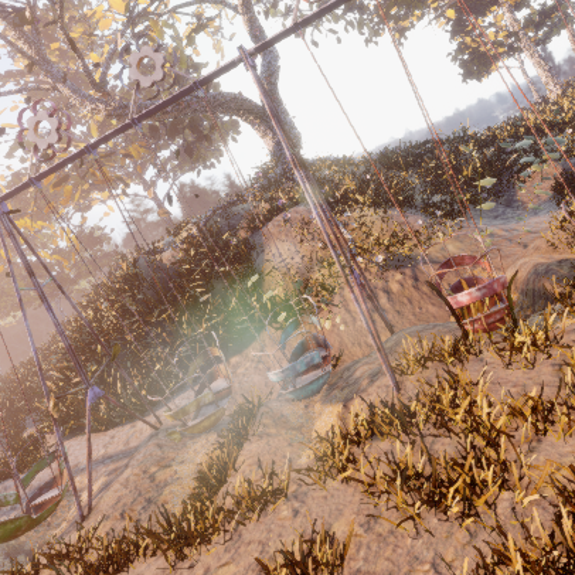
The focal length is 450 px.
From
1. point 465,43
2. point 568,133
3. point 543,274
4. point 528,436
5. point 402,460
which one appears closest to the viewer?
point 528,436

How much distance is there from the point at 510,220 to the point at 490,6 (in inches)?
1456

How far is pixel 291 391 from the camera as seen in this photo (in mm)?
8398

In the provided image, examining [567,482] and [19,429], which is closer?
[567,482]

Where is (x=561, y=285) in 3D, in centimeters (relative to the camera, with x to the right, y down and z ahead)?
(504, -8, 828)

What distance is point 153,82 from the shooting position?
8.10 metres

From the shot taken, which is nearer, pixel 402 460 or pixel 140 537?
pixel 402 460

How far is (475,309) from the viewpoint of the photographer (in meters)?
7.34

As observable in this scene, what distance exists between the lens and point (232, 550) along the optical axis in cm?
578

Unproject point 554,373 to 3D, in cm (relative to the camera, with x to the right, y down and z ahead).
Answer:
(326, 100, 566)

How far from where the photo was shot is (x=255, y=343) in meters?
14.1

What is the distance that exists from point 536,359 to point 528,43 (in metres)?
41.1

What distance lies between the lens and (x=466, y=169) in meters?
17.6

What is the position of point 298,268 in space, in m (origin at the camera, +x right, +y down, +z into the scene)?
(0.37, -0.72, 15.11)

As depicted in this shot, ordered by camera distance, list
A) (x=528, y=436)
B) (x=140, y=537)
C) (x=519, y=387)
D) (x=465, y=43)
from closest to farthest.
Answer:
(x=528, y=436)
(x=519, y=387)
(x=140, y=537)
(x=465, y=43)

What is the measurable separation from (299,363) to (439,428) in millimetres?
3012

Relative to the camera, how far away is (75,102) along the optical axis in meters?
19.9

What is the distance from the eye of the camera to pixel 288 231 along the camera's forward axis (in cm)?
1623

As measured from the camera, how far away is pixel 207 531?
19.4 feet

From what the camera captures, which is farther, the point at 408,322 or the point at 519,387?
the point at 408,322

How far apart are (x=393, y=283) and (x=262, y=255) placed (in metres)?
5.46

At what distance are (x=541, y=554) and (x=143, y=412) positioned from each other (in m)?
11.6

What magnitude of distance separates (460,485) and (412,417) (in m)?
1.31
